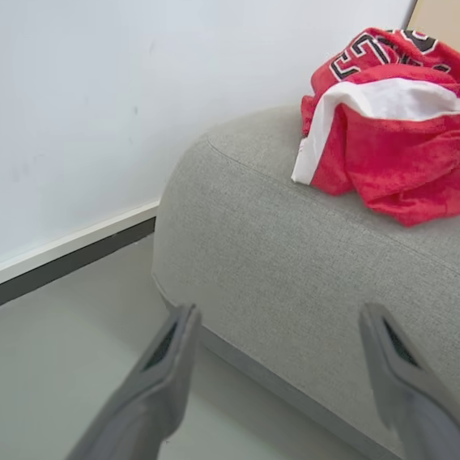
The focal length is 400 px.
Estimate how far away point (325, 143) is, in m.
0.370
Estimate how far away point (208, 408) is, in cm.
55.7
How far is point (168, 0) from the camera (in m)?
0.580
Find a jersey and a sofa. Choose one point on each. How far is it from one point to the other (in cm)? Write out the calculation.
Jersey: at (399, 142), depth: about 35.4 cm
Sofa: at (399, 274), depth: about 37.6 cm
Offset across the image: about 11.9 cm
Depth offset = 37.6 - 35.4 = 2.2 cm
Distance = sqrt(offset across the image^2 + depth offset^2) = sqrt(11.9^2 + 2.2^2) = 12.1 cm
